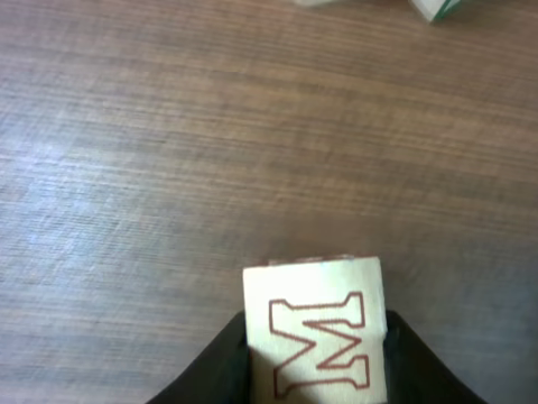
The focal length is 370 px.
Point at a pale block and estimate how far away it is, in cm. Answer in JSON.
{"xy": [314, 303], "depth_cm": 7.5}
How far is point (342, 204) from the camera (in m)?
0.111
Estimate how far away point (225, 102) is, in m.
0.112
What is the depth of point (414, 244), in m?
0.112
